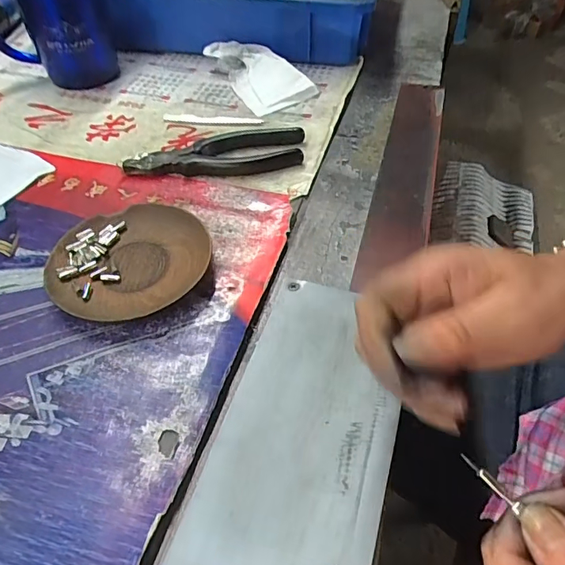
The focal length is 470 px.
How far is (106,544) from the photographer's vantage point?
23.2 cm

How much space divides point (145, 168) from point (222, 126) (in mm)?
101

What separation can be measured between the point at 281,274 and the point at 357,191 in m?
0.12

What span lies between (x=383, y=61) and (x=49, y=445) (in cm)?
53.7

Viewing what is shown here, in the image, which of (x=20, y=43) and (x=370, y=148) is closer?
(x=370, y=148)

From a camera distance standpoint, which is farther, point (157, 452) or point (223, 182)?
point (223, 182)

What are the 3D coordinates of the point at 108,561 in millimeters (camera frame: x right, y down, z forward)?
(-84, 134, 227)

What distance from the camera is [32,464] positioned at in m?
0.26

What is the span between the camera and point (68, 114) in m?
0.50

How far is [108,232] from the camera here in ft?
1.19

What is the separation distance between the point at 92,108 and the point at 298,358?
1.258ft

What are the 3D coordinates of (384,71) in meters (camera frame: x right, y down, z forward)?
(0.121, -0.249, 0.557)

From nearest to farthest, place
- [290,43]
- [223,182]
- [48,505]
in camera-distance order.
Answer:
1. [48,505]
2. [223,182]
3. [290,43]

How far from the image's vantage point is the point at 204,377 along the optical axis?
29.2 centimetres

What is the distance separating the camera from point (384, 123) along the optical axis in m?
0.48

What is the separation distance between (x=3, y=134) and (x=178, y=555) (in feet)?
1.43

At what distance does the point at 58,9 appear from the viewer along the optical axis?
463mm

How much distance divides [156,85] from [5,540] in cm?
46.3

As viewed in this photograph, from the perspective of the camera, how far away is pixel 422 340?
207mm

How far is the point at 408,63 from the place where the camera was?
0.57 m

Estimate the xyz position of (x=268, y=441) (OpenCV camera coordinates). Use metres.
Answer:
(-0.008, 0.087, 0.258)

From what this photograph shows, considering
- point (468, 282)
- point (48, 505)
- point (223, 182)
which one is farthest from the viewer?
point (223, 182)

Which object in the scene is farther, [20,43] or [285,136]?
[20,43]
